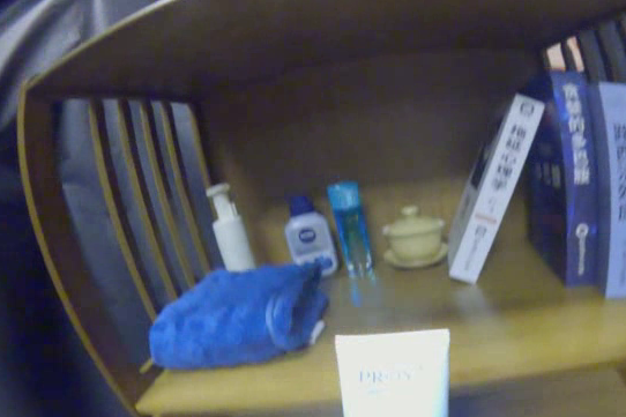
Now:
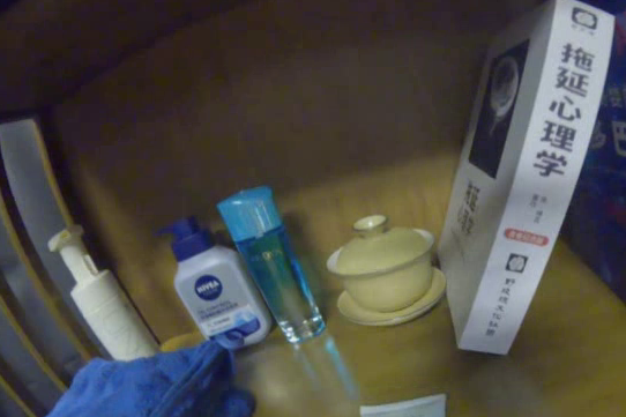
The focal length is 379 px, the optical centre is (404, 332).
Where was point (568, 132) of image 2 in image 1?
[509, 169]
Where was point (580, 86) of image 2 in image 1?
[517, 146]
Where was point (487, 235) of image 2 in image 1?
[468, 217]
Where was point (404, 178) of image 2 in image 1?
[432, 189]
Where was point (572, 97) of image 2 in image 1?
[512, 152]
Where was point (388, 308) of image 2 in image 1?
[413, 258]
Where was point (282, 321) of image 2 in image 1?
[348, 263]
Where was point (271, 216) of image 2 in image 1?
[356, 199]
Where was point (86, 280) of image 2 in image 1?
[227, 218]
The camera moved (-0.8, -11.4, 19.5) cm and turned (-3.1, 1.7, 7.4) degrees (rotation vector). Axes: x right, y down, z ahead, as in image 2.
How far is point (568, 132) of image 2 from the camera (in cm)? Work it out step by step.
In image 1: (509, 169)
Lens distortion: too large to triangulate
Depth ≈ 14.5 cm
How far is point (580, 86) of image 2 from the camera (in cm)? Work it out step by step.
In image 1: (517, 146)
Lens distortion: too large to triangulate
Depth ≈ 12.8 cm
